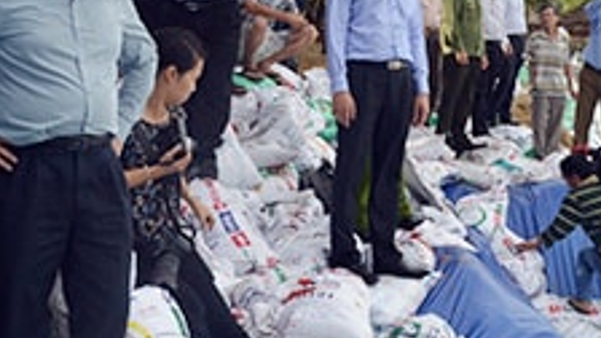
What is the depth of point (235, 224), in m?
4.395
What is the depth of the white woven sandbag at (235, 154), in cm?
510.2
